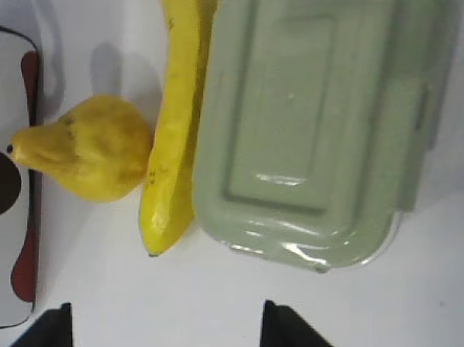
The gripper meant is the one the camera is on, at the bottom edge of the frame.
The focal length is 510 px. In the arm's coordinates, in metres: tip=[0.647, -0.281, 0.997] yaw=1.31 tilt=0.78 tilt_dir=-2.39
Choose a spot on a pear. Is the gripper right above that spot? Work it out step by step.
Pear: pixel (88, 145)
Where the gripper would land: (386, 267)
Offset right in the image ≈ -0.159 m
Offset up in the image ≈ 0.069 m
Image right, in the arm's axes = (cos(yaw), sin(yaw)) = (cos(1.31), sin(1.31)) = (0.258, 0.966)
Image up, in the arm's axes = (-sin(yaw), cos(yaw)) = (-0.966, 0.258)
Move = offset right × image right + offset up × image up = -0.159 × (0.258, 0.966) + 0.069 × (-0.966, 0.258) = (-0.108, -0.136) m
New position = tip + move = (0.647, -0.281) + (-0.108, -0.136) = (0.539, -0.417) m
Distance to move = √((-0.108)² + (-0.136)²) = 0.174 m
Lined up (within 0.02 m)? 0.174 ≥ 0.02, so no
